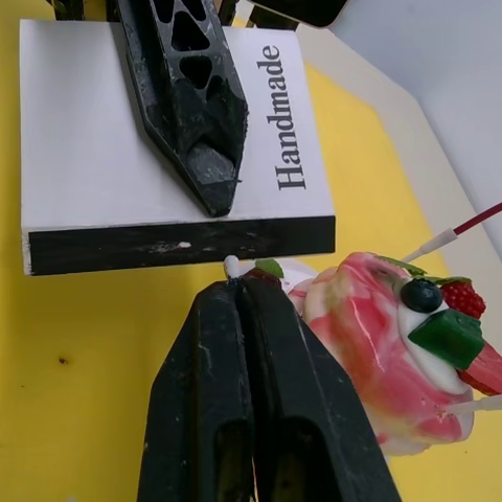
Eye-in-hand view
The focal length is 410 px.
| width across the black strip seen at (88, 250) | 1.1 cm |
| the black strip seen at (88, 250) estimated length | 8.3 cm |
